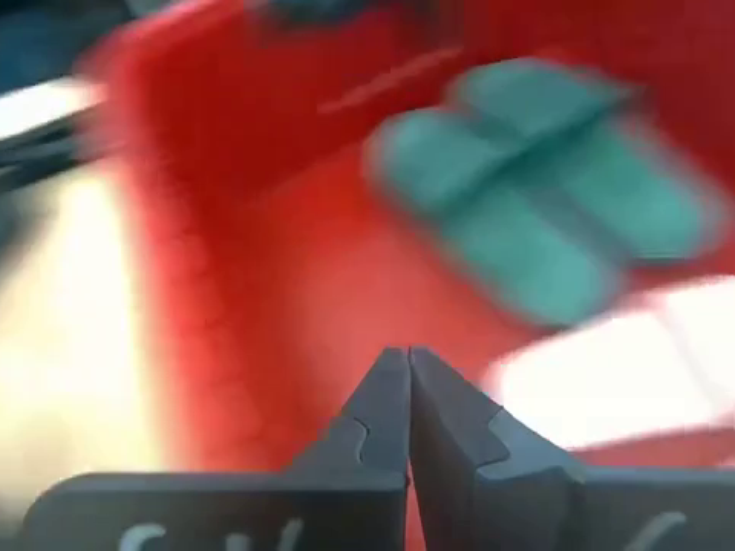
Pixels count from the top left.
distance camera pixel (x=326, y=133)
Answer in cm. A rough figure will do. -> About 50 centimetres.
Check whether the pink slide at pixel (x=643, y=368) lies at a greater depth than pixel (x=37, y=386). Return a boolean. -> false
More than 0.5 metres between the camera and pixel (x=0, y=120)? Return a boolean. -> true
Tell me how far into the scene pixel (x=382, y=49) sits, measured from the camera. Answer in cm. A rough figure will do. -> Somewhere near 45 centimetres.
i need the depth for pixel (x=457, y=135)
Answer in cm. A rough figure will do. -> Close to 45 centimetres.
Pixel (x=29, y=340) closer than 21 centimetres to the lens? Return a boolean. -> false
